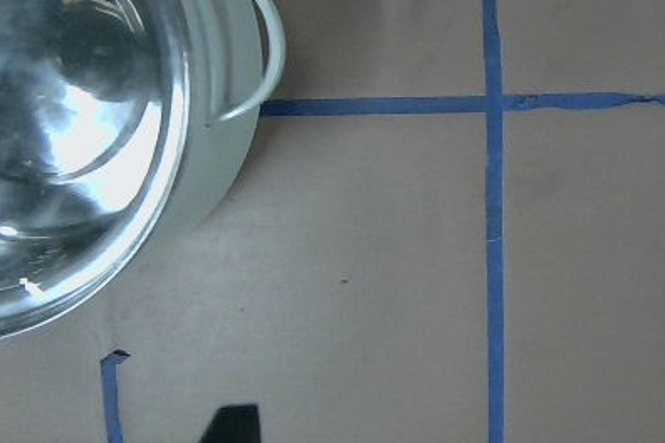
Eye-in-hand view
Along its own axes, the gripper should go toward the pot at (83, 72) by 203 millimetres left and 62 millimetres up.
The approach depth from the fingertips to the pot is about 270 millimetres.
